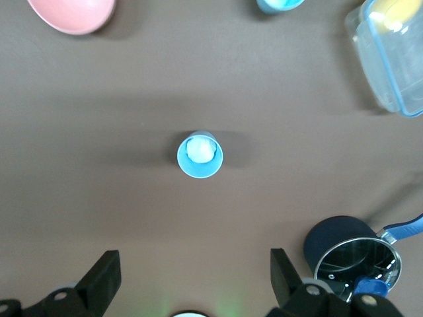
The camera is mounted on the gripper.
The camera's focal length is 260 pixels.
**Please tell me the depth of the pale-inside cup @ (x=201, y=154) as seen from the camera. (in cm) Number only.**
49.2

